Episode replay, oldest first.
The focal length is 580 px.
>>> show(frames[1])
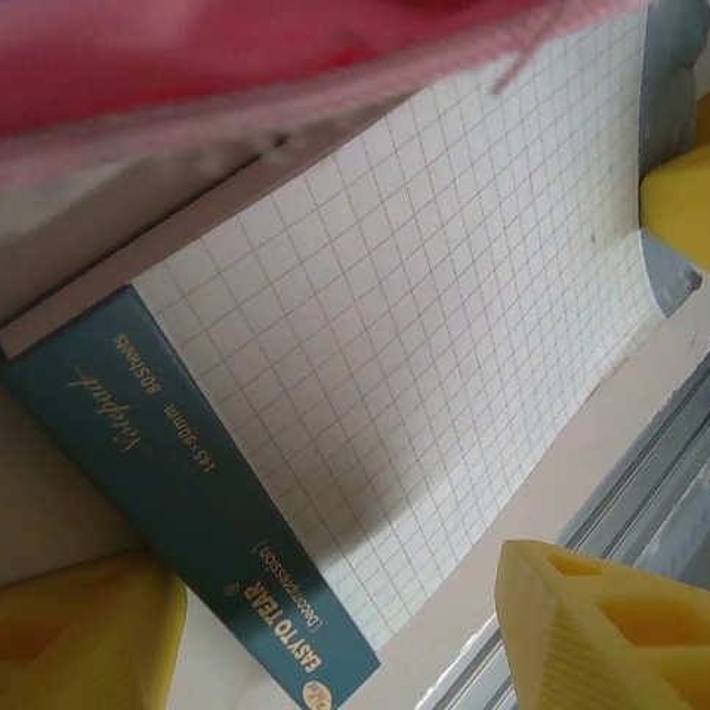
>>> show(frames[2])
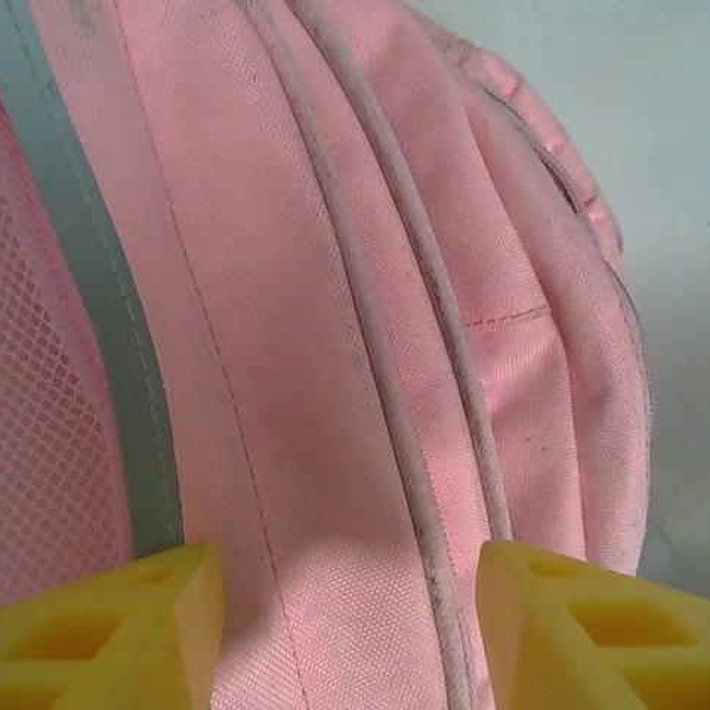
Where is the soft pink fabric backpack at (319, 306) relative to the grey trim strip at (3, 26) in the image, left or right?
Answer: Right.
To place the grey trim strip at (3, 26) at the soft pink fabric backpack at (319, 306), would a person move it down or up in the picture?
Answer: Down.
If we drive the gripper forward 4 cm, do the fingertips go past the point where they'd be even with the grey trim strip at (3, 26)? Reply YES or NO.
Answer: YES.
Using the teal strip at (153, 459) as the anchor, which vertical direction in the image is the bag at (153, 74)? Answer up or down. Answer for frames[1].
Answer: Up.
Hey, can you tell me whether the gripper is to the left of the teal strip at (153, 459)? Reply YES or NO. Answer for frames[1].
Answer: NO.
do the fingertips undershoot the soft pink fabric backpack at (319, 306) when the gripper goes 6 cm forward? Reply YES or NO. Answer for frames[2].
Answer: NO.
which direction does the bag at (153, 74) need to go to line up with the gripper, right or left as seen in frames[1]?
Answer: Right.
